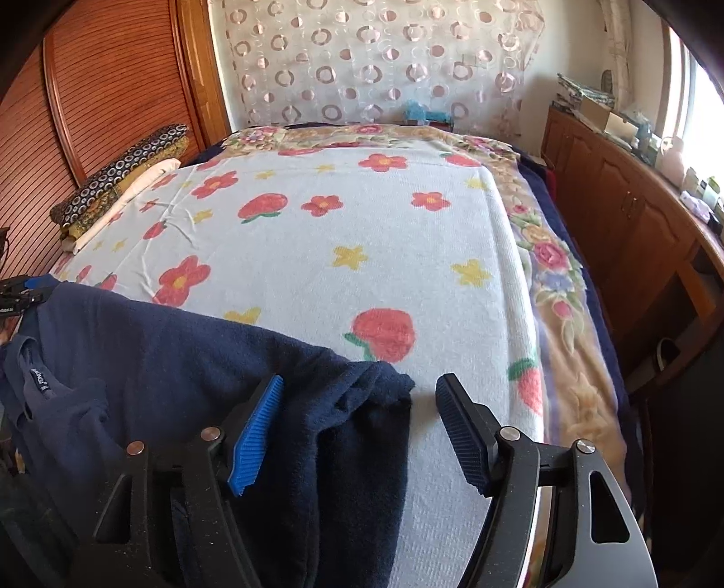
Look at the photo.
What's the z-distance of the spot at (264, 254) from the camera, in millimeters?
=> ~195 mm
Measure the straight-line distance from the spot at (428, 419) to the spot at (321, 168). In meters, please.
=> ~0.272 m
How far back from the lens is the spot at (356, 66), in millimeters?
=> ~1356 mm
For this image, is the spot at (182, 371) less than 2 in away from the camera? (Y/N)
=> N
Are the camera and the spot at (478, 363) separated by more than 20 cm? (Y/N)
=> N
